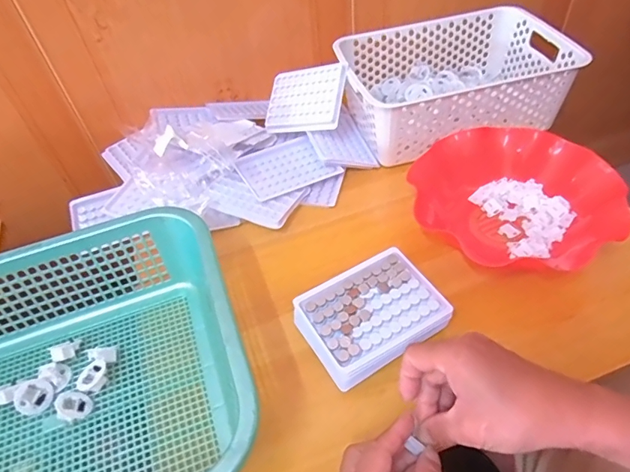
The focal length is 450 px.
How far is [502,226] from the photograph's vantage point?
0.556 metres

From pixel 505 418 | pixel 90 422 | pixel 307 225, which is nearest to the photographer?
pixel 505 418

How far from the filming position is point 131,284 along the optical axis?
522mm

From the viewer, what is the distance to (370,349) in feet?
1.399

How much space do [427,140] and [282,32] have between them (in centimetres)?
29.3

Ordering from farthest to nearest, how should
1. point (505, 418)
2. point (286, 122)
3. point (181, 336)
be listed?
point (286, 122)
point (181, 336)
point (505, 418)

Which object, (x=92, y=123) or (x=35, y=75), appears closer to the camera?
(x=35, y=75)

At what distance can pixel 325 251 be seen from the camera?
560 mm

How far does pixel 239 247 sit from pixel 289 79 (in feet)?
0.898

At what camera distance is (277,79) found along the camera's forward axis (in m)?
0.691

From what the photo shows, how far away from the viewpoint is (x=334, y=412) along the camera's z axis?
41.9 centimetres

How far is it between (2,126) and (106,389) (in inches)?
17.77

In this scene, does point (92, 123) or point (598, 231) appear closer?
point (598, 231)

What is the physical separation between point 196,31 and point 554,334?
0.618m

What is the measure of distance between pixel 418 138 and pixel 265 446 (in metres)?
0.438

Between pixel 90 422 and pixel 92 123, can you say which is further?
pixel 92 123

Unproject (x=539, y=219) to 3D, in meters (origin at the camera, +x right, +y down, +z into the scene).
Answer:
(0.276, -0.020, 0.555)

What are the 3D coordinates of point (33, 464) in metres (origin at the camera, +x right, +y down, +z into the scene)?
(-0.259, 0.211, 0.416)

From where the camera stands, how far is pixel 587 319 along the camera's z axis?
0.456 metres

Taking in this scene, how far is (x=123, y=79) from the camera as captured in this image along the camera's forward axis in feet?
2.222

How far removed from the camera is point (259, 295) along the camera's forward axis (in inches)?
20.68

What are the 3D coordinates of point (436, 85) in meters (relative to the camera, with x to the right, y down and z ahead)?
(0.189, -0.236, 0.706)

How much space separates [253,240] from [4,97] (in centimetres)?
41.3
